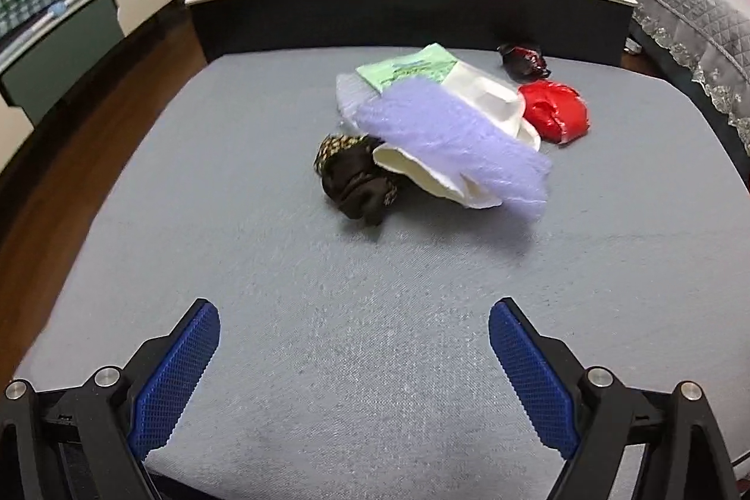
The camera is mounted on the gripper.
**To get to the dark crumpled wrapper at (355, 176), which way along the depth axis does the TV cabinet at (66, 54) move, closer to the camera or farther from it?**
Closer

**Is the red bag at (557, 109) found to the left or right of the dark crumpled wrapper at (355, 176) in this wrist-cam image?**
Right

**Going by the image alone, is the white tray at (492, 98) on the right or the left of the TV cabinet at (66, 54)?**
Right

**If someone slid the dark crumpled wrapper at (355, 176) over to the TV cabinet at (66, 54), would it travel up or down in the frame?**
Up

**The dark crumpled wrapper at (355, 176) doesn't move. Which way, right or left, does the black-red wrapper at (523, 58) need to travel in the image to reach it?**
Left

**If the black-red wrapper at (523, 58) stays put, does the TV cabinet at (66, 54) need a nudge closer to the camera or farther from the camera to meet it?**
Closer

**Judging by depth from the camera, is the TV cabinet at (66, 54) farther or closer than the red bag at (557, 109)?**
Farther

**Regarding the picture, is the black-red wrapper at (523, 58) down or up from the dark crumpled wrapper at (355, 176)?**
Up

